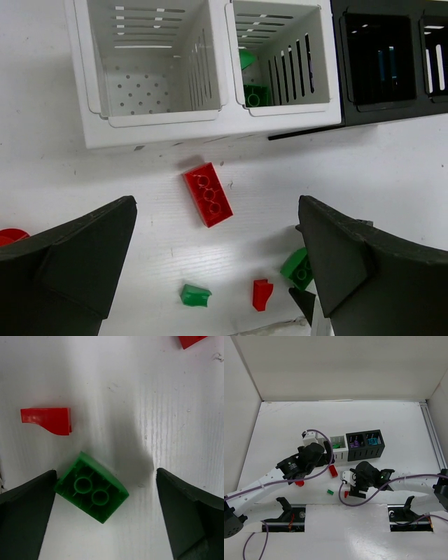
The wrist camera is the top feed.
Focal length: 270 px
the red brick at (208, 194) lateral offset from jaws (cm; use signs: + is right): -1.3
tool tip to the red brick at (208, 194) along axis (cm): 8.8
